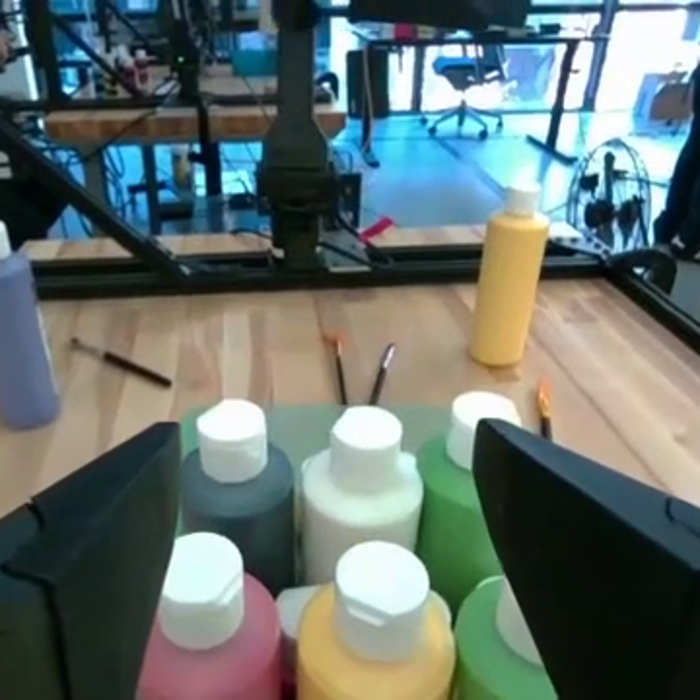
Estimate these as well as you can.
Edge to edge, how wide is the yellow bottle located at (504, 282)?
approx. 1.9 in
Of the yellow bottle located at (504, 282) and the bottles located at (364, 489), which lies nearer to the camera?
the bottles
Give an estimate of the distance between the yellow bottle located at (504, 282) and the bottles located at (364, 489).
approx. 13.9 in
